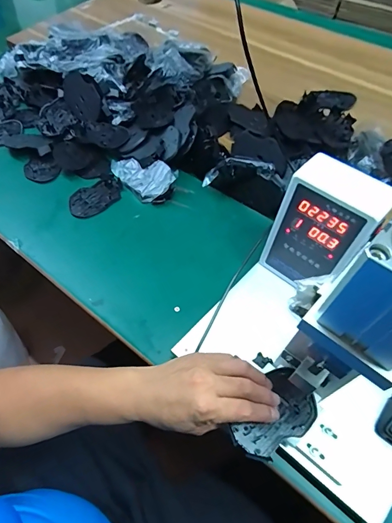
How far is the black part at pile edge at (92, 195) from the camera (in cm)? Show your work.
Opposite edges: (69, 210), (122, 186)
True size: about 11.1 cm
Size in the image = sqrt((122 - 69)^2 + (210 - 186)^2) = 58 px
Focal length: about 350 px
Depth = focal length * true size / size in the image = 350 * 11.1 / 58 = 67.0 cm
